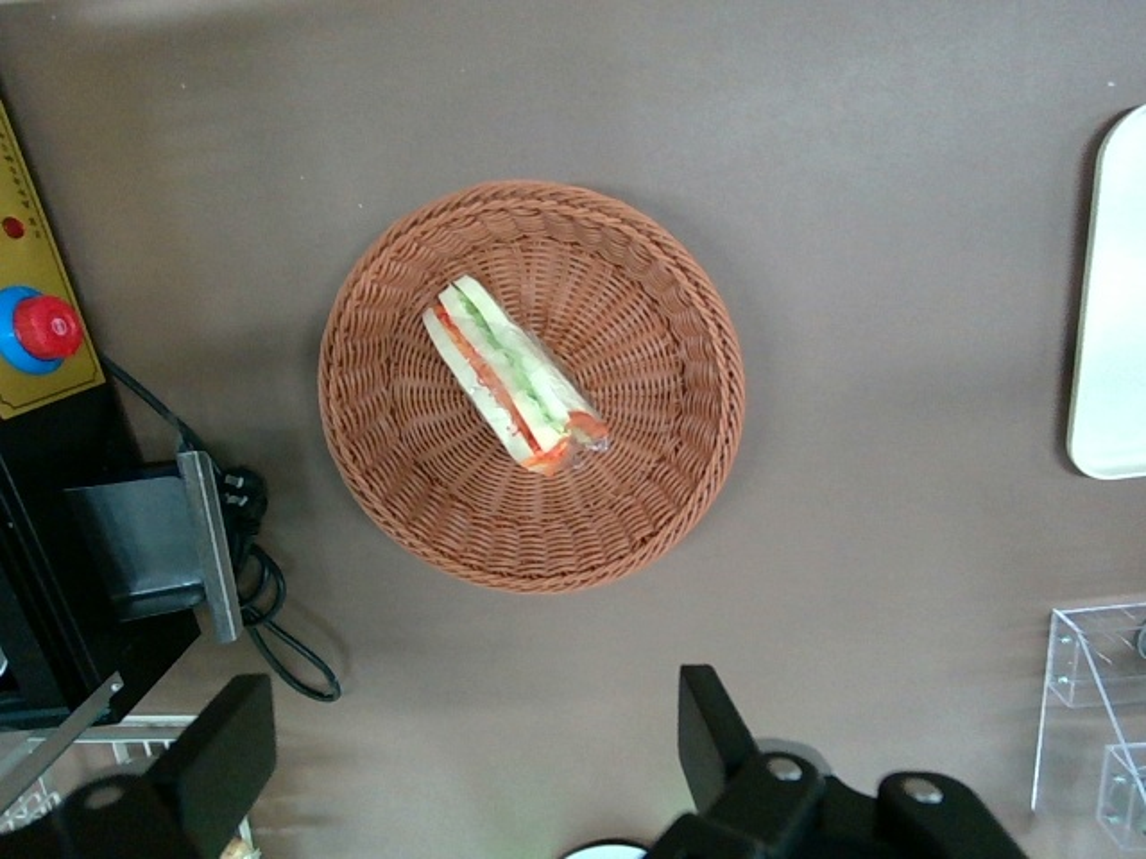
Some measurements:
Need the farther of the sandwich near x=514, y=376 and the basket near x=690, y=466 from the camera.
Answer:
The basket
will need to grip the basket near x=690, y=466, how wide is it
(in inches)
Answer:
11.5 in
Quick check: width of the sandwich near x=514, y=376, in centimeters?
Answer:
5.5 cm
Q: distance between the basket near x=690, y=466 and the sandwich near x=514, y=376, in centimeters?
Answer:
15.6 cm
